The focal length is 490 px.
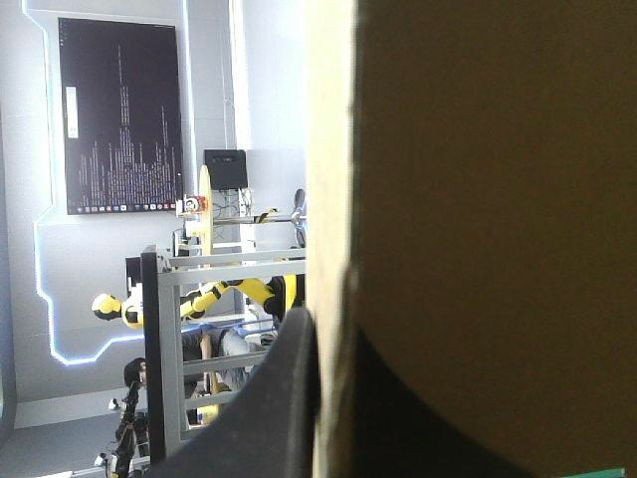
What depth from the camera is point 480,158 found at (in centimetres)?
8.0

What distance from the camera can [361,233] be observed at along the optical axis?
0.269ft

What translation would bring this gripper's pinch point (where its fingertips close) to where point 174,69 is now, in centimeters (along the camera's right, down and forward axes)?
(-114.9, -122.6, 394.4)

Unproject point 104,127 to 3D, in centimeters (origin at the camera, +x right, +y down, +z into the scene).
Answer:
(-168.5, -69.3, 396.9)

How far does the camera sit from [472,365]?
8.7cm

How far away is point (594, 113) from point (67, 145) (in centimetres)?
436.8

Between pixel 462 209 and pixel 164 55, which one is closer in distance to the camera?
pixel 462 209

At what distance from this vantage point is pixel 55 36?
12.691ft

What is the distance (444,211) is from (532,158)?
0.016 metres

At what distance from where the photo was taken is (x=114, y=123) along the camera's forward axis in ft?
13.071

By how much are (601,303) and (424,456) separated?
4.4 centimetres

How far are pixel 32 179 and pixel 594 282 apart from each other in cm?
448.5

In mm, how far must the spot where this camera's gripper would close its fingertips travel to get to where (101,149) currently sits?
4259

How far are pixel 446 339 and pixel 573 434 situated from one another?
30mm

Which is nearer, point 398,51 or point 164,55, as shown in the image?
point 398,51

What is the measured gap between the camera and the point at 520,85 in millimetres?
78

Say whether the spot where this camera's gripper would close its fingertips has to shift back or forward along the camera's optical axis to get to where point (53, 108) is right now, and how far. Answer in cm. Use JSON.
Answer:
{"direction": "forward", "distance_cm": 378.3}

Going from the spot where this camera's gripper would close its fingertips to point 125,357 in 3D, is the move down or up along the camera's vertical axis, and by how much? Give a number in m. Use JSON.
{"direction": "down", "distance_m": 1.172}

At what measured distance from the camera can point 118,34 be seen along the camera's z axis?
3.957 meters

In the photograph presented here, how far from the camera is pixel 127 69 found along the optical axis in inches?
156.93

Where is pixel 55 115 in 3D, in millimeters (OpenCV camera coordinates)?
(-2037, -783, 3907)

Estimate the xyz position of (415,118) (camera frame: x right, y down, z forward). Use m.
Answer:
(0.016, -0.015, 0.079)

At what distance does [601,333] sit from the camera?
85 millimetres

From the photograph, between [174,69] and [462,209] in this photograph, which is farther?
[174,69]

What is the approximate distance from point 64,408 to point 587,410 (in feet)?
15.759
